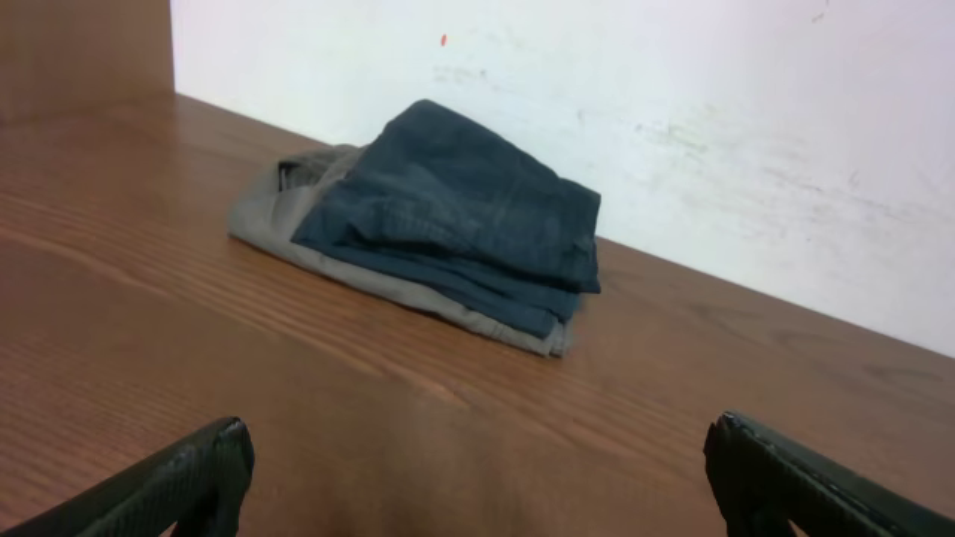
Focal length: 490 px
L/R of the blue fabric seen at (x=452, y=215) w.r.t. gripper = Left.
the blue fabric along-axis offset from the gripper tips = 302 millimeters.
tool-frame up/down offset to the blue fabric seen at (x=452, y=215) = 62 millimeters down.
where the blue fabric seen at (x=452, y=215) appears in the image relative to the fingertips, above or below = Above.
